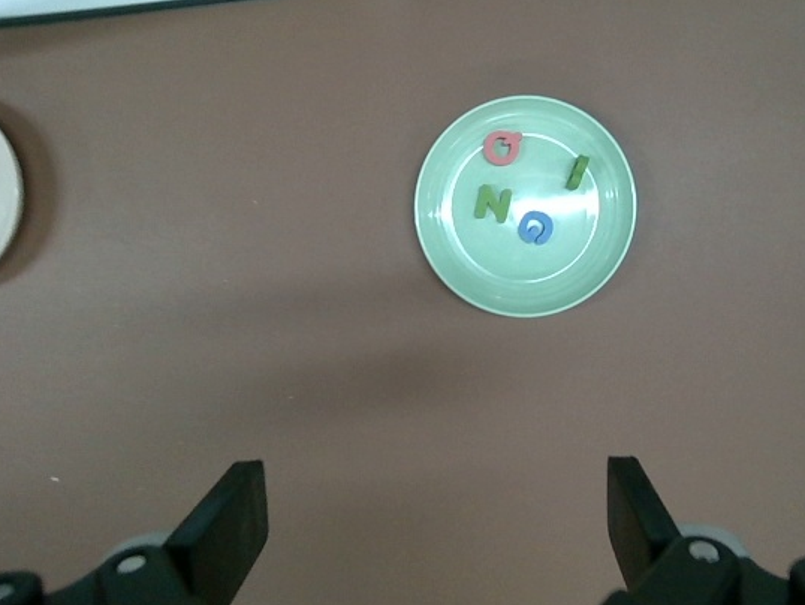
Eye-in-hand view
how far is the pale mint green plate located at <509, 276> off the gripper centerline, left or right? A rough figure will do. Right by 5 centimetres.
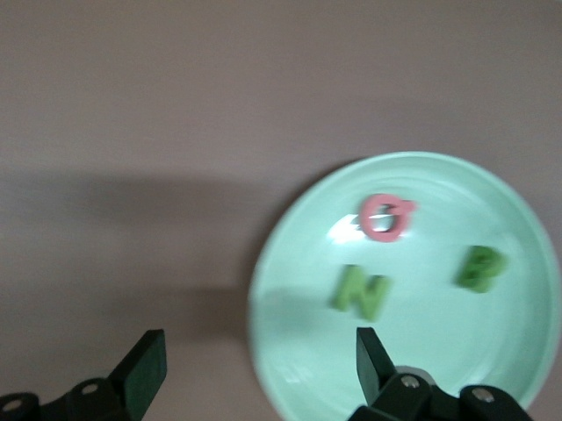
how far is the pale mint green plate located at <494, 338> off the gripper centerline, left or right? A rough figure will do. Right by 15 centimetres.
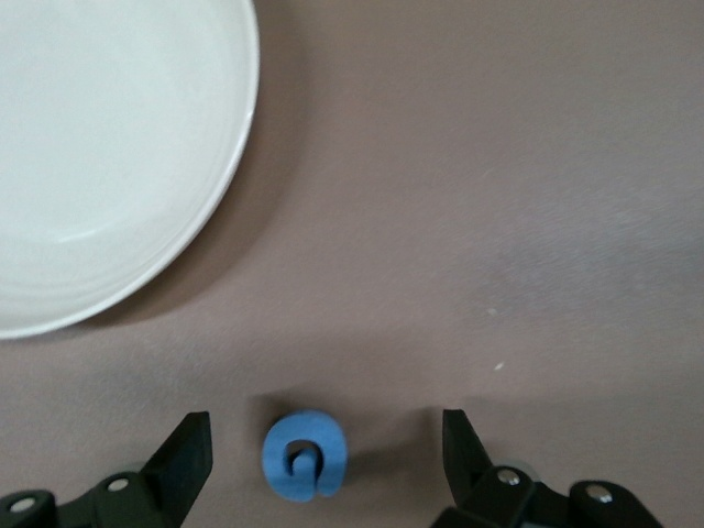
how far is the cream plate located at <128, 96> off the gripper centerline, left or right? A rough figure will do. Left by 9 centimetres.
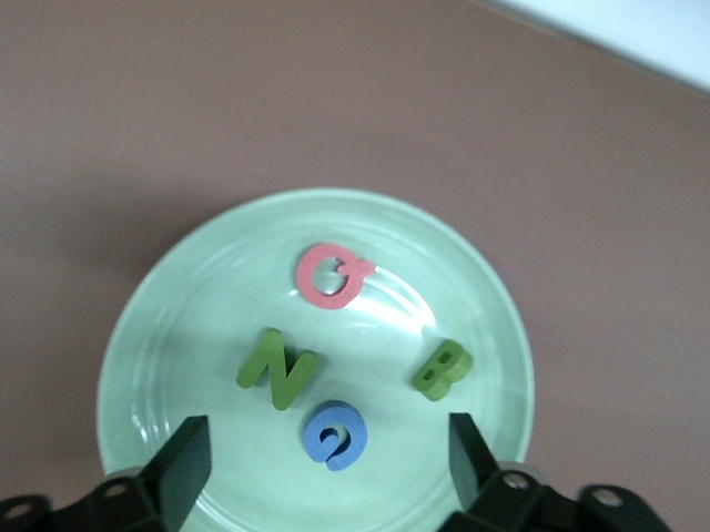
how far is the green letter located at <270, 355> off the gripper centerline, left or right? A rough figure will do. Left by 3 centimetres.
